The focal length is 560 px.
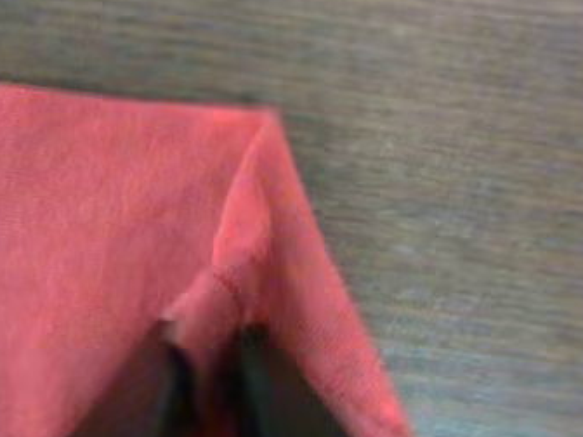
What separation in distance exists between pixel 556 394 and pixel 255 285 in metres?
0.061

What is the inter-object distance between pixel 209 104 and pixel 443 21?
0.051 metres

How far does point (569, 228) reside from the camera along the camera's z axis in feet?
0.387

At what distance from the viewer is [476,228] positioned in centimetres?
11.5

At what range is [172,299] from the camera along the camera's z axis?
0.329 feet

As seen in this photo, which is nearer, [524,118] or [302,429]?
[302,429]

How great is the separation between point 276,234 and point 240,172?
13mm

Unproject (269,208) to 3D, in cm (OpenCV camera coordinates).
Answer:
(-0.4, -0.2, 10.5)

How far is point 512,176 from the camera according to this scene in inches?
4.62

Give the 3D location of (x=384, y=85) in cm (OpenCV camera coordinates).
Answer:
(1.8, -2.6, 11.5)

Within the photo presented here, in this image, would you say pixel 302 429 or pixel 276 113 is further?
pixel 276 113

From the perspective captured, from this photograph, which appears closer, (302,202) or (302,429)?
(302,429)

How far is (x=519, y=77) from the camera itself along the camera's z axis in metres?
0.120

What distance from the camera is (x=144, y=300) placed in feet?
0.326

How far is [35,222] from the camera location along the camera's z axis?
3.88 inches

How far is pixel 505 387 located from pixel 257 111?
0.070 m

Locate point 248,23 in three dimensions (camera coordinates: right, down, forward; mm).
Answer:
(-9, -39, 112)

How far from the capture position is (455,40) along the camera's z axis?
4.67 inches

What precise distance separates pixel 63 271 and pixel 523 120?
0.094m

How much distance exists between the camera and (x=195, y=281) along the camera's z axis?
101 mm

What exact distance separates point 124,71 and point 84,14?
0.014 m
